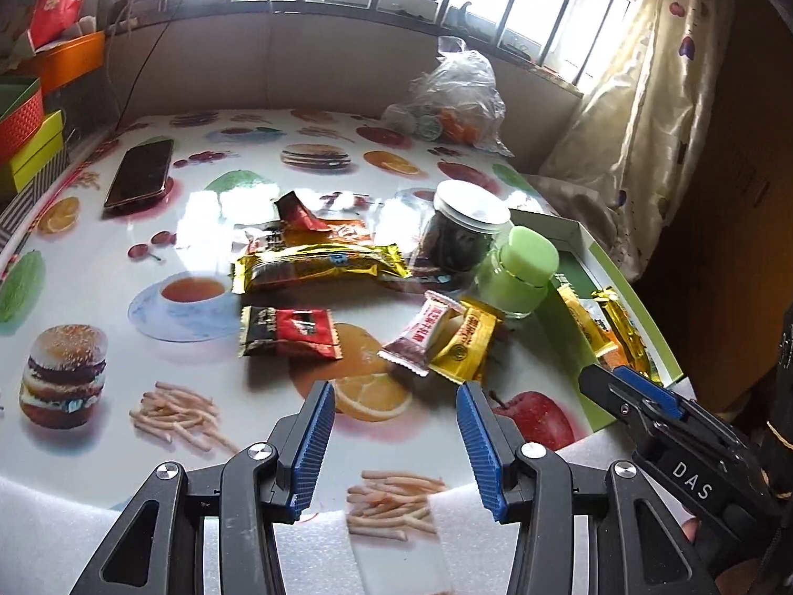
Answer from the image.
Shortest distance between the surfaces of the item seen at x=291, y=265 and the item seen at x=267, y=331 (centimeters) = 1.8 cm
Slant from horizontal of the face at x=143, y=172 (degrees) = 1 deg
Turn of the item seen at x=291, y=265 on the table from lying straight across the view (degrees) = 19 deg
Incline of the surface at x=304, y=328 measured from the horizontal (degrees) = 28 deg
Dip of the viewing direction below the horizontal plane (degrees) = 46 deg
